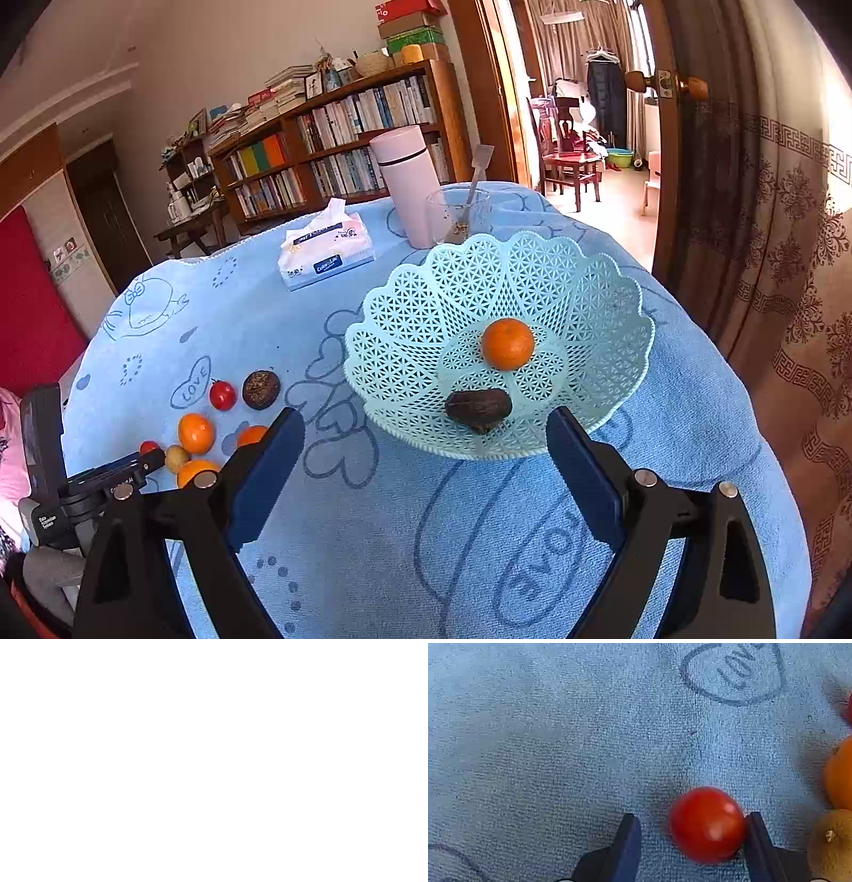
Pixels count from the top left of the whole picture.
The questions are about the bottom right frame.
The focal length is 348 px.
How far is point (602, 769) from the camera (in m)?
0.140
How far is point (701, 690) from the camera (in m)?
0.171
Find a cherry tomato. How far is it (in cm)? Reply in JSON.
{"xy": [707, 824], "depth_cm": 10.9}
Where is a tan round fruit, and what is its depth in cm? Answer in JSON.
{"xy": [840, 845], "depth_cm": 10.8}
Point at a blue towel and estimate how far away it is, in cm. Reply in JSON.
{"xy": [525, 699], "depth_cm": 15.8}
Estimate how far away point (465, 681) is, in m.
0.159
